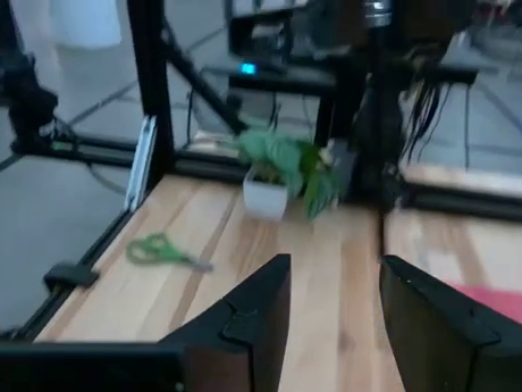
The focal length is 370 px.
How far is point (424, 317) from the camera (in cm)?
7.4
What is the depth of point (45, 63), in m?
3.676
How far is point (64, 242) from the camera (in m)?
1.758
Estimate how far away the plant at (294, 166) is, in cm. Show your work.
Real size ≈ 16.4 cm
Edges: (248, 130), (335, 199)
Size in pixels = √((335 − 248)² + (199 − 130)²) = 111 px
Depth = focal length × real size ÷ size in pixels = 370 × 16.4 ÷ 111 = 54.7 cm
